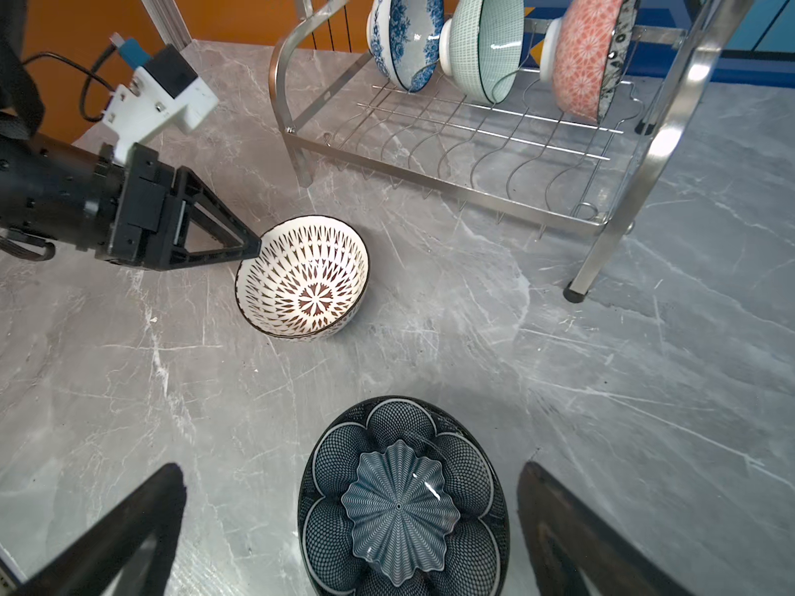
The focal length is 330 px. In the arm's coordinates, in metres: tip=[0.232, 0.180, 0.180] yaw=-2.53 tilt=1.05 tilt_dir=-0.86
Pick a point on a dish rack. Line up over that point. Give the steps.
Dish rack: at (655, 154)
Going straight down, the gripper lands at: (392, 507)
Gap right in the picture: about 0.168 m
Gap up in the picture: about 0.156 m
Picture right, in the arm's axes = (cos(yaw), sin(yaw)) = (cos(-2.53), sin(-2.53)) = (-0.819, -0.574)
Picture up, in the arm's axes = (-sin(yaw), cos(yaw)) = (0.574, -0.819)
Move = gap right * picture right + gap up * picture up = 0.168 * (-0.819, -0.574) + 0.156 * (0.574, -0.819) = (-0.048, -0.224) m
Goal = tip + move = (0.232, 0.180) + (-0.048, -0.224) = (0.184, -0.044) m
Distance to move = sqrt((-0.048)^2 + (-0.224)^2) = 0.229 m
Lined up before moving (within 0.02 m)? 0.229 >= 0.02, so no
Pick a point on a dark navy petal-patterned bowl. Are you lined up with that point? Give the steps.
Dark navy petal-patterned bowl: at (402, 500)
Going straight down, the gripper lands at: (392, 507)
Gap right in the picture: about 0.006 m
Gap up in the picture: about 0.004 m
Picture right, in the arm's axes = (cos(yaw), sin(yaw)) = (cos(-2.53), sin(-2.53)) = (-0.819, -0.574)
Picture up, in the arm's axes = (-sin(yaw), cos(yaw)) = (0.574, -0.819)
Move = gap right * picture right + gap up * picture up = 0.006 * (-0.819, -0.574) + 0.004 * (0.574, -0.819) = (-0.003, -0.007) m
Goal = tip + move = (0.232, 0.180) + (-0.003, -0.007) = (0.229, 0.173) m
Distance to move = sqrt((-0.003)^2 + (-0.007)^2) = 0.008 m
Lined up (within 0.02 m)? 0.008 < 0.02, so yes
